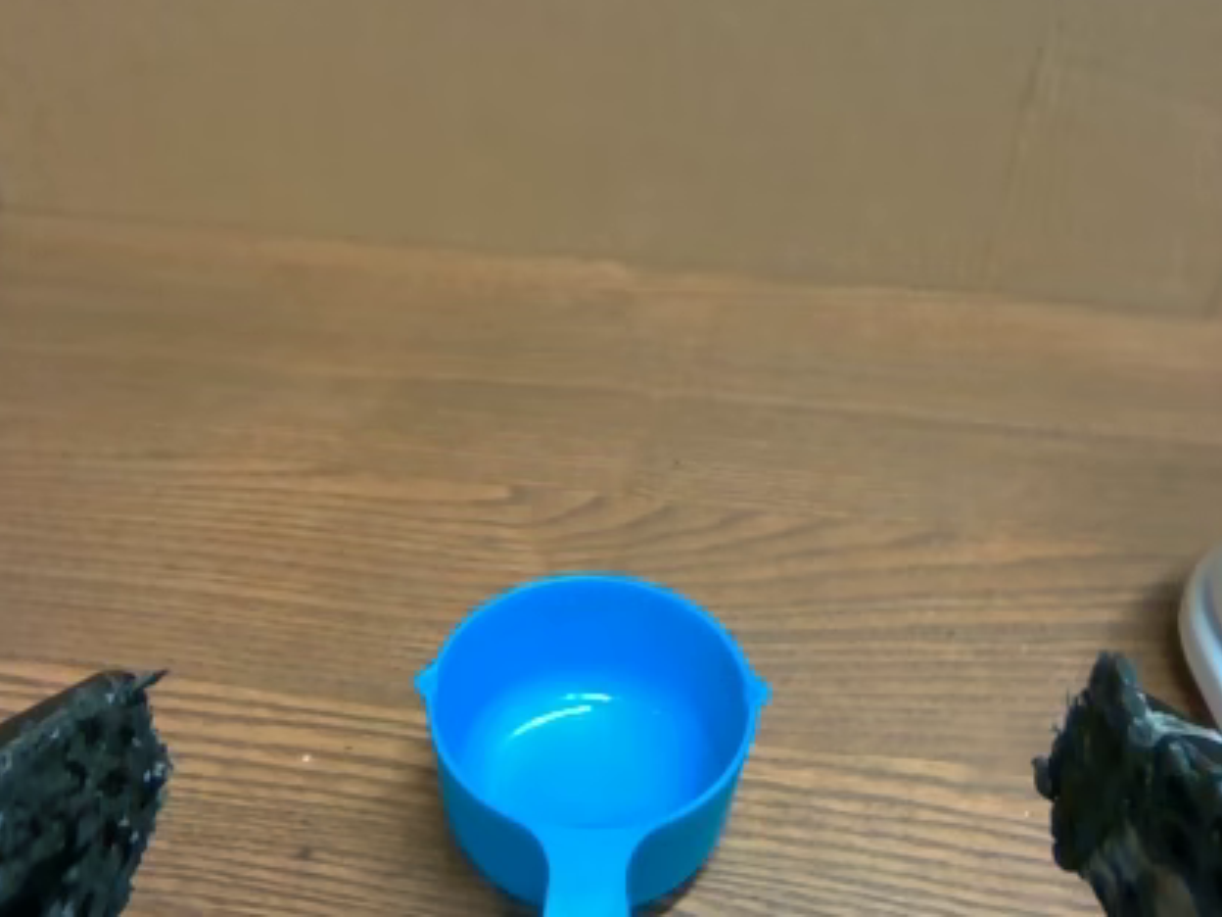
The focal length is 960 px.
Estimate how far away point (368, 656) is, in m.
0.320
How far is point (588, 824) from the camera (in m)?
0.267
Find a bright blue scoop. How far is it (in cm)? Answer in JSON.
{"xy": [588, 686], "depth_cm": 29.8}
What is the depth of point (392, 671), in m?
0.316
